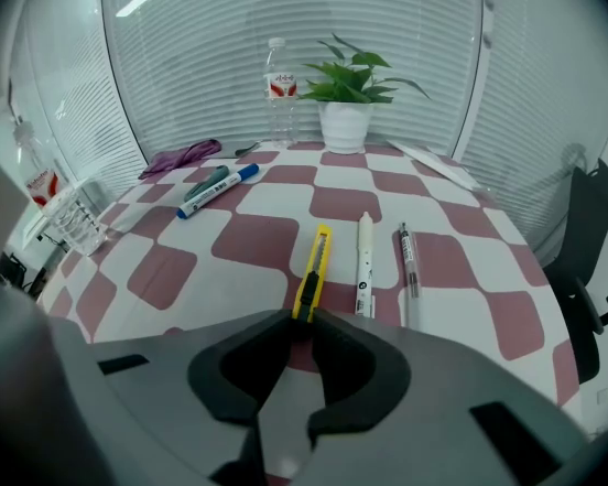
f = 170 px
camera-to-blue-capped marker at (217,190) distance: 21 cm
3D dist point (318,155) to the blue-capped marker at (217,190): 20 cm
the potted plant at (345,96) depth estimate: 21 cm
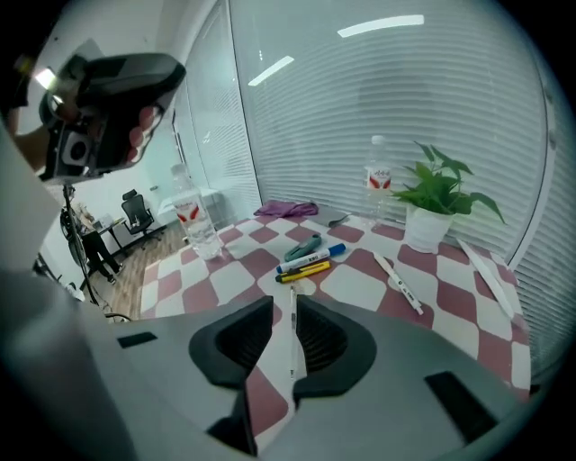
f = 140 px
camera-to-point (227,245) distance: 36 cm
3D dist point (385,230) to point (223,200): 138 cm
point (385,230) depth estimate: 31 cm
